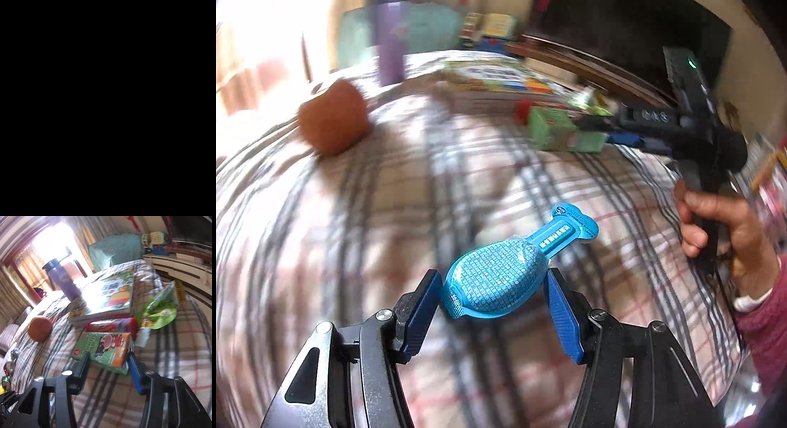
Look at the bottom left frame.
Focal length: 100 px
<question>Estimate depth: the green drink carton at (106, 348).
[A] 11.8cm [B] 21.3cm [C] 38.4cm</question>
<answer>A</answer>
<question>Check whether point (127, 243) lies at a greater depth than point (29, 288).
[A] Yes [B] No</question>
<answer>B</answer>
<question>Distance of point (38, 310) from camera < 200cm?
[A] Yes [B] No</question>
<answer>A</answer>
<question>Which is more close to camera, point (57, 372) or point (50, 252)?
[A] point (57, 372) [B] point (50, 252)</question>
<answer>A</answer>
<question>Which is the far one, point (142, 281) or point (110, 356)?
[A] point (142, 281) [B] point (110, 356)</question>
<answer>A</answer>
